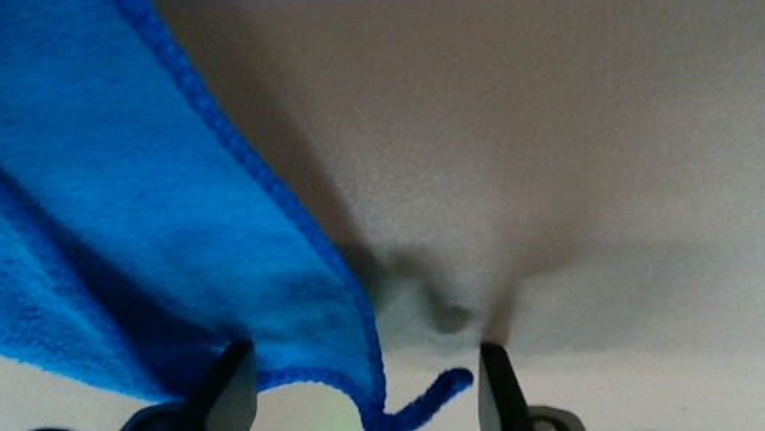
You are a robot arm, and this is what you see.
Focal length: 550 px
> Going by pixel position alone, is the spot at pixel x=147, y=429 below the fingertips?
Yes.
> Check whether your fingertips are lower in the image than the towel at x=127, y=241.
Yes.
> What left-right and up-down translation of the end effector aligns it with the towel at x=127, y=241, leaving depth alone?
Left: 4.8 centimeters, up: 5.1 centimeters.
